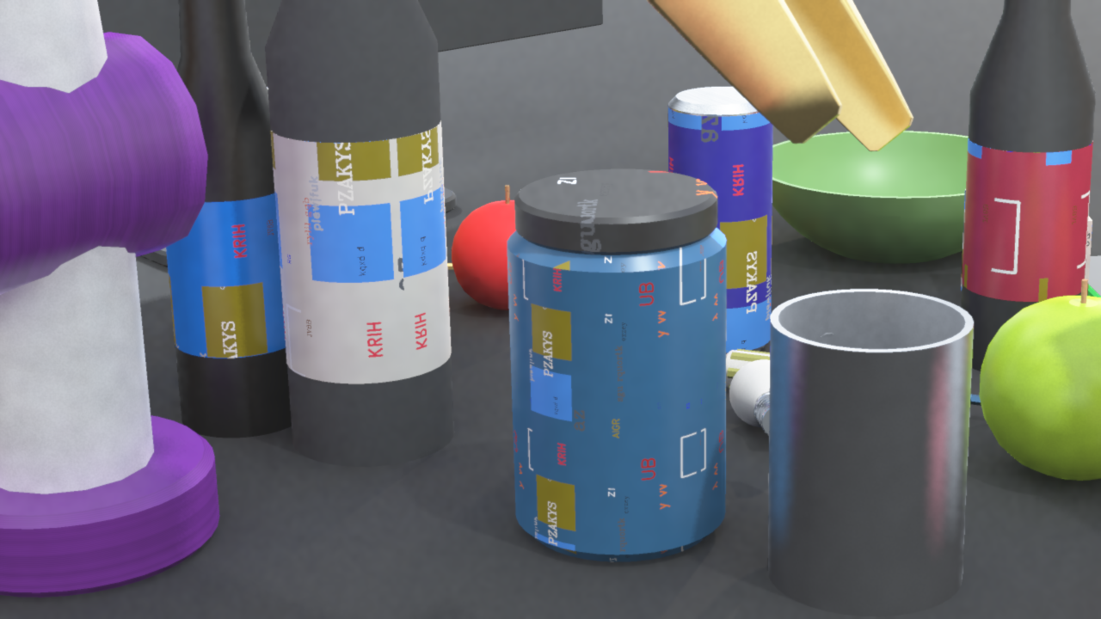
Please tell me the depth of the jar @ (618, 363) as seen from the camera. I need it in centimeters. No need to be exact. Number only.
75
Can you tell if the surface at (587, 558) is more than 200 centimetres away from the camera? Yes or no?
No.
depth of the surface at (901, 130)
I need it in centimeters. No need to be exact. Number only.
54
